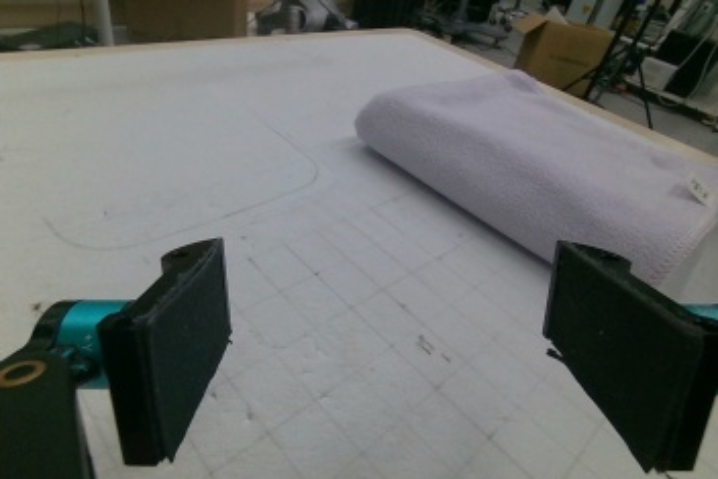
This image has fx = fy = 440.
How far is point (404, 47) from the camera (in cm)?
51.5
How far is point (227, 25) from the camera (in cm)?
209.3
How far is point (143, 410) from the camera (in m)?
0.066
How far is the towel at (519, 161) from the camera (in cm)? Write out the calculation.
Physical span ~ 19.3 cm
Endpoints: (370, 103), (707, 234)
Span in the image = sqrt((707 - 370)**2 + (234 - 103)**2) = 362 px
Distance from the camera = focal length * physical span / span in the image = 440 * 19.3 / 362 = 23.5 cm
